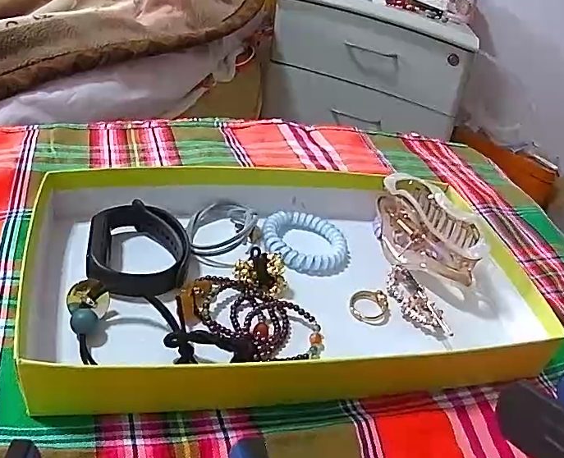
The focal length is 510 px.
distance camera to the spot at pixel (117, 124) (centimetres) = 40.5
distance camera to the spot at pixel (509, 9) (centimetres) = 118.5
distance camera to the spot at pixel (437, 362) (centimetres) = 21.6
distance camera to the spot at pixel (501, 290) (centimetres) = 30.4
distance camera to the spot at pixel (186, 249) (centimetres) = 25.5
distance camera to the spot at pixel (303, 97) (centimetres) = 100.5
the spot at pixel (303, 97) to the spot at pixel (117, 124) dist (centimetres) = 65.2
